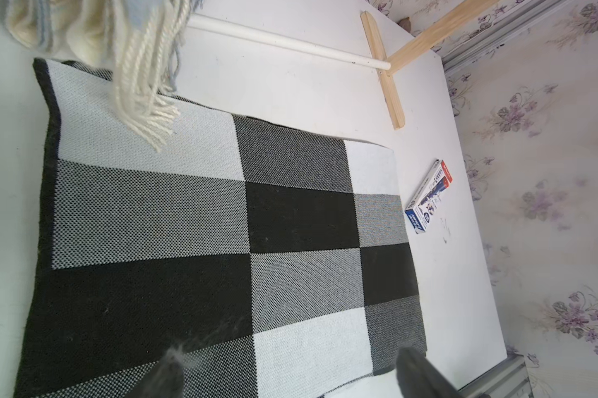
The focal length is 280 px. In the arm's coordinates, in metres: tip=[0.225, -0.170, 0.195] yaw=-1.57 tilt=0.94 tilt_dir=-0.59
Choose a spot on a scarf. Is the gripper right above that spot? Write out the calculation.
Scarf: at (202, 239)
Spot straight below the gripper: (165, 318)
Error right in the picture ≈ 0.025 m
Error up in the picture ≈ 0.064 m
Picture right, in the arm's axes = (cos(yaw), sin(yaw)) = (cos(-1.57), sin(-1.57)) = (0.001, -1.000)
Picture up, in the arm's axes = (-sin(yaw), cos(yaw)) = (1.000, 0.001)
Move = error right * picture right + error up * picture up = 0.025 * (0.001, -1.000) + 0.064 * (1.000, 0.001) = (0.064, -0.025) m
Goal = tip + move = (0.225, -0.170) + (0.064, -0.025) = (0.289, -0.195) m
Length of the move = sqrt(0.064^2 + (-0.025)^2) = 0.069 m
Lined up (within 0.02 m)? 0.069 >= 0.02, so no
